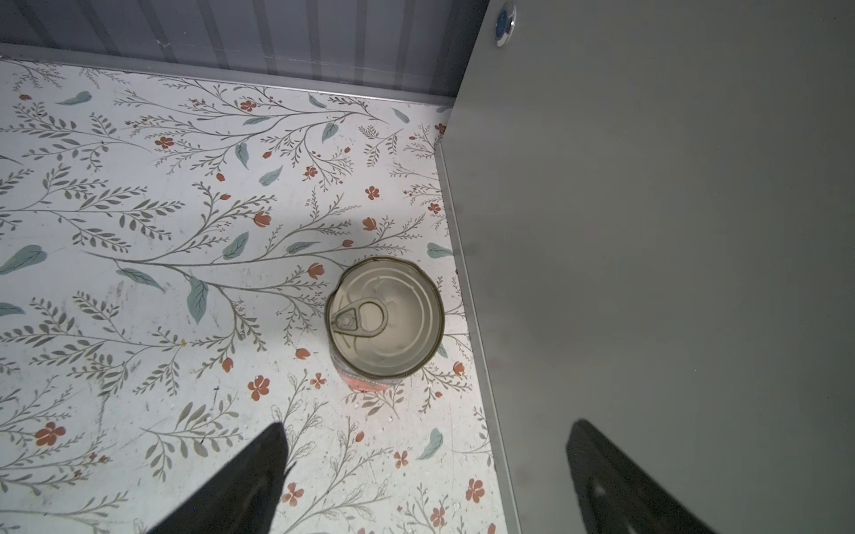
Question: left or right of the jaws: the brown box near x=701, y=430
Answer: Not in view.

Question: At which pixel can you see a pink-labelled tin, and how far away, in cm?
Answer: x=384, y=319, 18 cm

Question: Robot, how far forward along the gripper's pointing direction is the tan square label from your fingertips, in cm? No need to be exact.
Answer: Not in frame.

